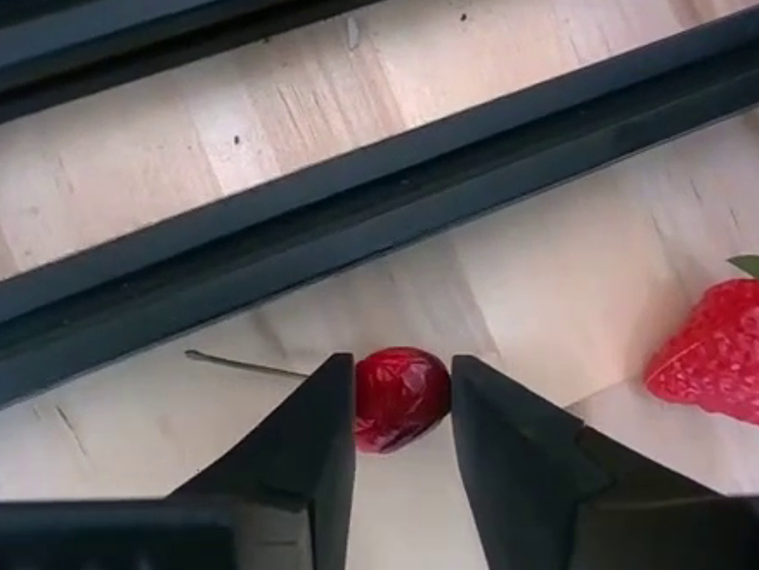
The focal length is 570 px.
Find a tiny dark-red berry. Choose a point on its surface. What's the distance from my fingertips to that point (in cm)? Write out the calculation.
Where the fingertips would meet: at (418, 379), depth: about 10.9 cm
Tiny dark-red berry: at (401, 397), depth: about 10.8 cm
Forward = object depth - fingertip depth = 10.8 - 10.9 = -0.1 cm
Right of the fingertips: about -0.3 cm
Down from the fingertips: about 0.3 cm
Straight-line distance = sqrt(forward^2 + right^2 + down^2) = sqrt((-0.1)^2 + (-0.3)^2 + 0.3^2) = 0.4 cm
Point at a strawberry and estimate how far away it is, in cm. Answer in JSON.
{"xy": [756, 357], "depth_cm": 11.0}
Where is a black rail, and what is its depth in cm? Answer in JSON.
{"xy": [330, 233], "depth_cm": 10.5}
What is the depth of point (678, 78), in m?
0.120
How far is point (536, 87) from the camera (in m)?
0.112
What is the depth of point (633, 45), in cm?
13.8
